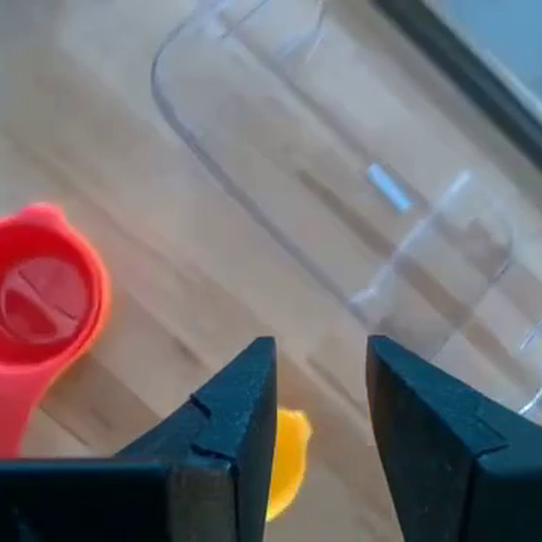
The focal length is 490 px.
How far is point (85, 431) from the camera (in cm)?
30.3
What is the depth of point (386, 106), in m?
0.358
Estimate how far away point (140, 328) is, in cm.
31.4
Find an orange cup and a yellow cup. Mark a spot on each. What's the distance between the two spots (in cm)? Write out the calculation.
Orange cup: pixel (18, 285), depth: about 28.5 cm
Yellow cup: pixel (292, 435), depth: about 28.8 cm
Gap across the image: about 18.3 cm
Depth gap = 28.8 - 28.5 = 0.3 cm
Distance = sqrt(gap across the image^2 + depth gap^2) = sqrt(18.3^2 + 0.3^2) = 18.3 cm
